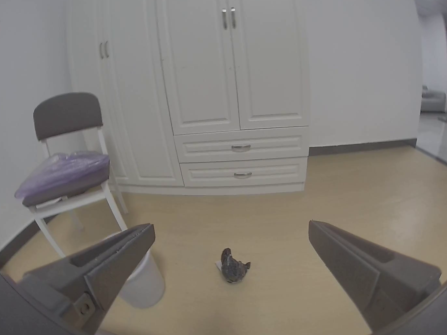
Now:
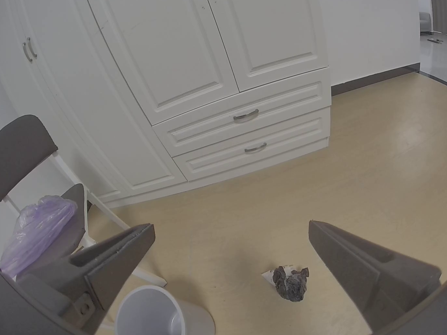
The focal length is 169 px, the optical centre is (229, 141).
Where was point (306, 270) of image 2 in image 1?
[249, 263]
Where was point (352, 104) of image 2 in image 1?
[338, 164]
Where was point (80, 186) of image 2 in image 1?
[108, 156]
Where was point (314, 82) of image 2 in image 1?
[296, 135]
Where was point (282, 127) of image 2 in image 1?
[266, 163]
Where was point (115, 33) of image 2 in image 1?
[171, 66]
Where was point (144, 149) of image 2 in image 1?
[161, 151]
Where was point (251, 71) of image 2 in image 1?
[251, 117]
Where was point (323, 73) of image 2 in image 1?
[304, 130]
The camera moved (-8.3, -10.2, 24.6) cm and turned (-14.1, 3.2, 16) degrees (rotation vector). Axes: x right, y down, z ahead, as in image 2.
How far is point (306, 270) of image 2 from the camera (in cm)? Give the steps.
Same point in image 1: (249, 263)
Lens distortion: too large to triangulate
Estimated depth: about 39.4 cm
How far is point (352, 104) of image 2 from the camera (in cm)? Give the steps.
Same point in image 1: (338, 164)
Lens distortion: too large to triangulate
Estimated depth: about 109.7 cm
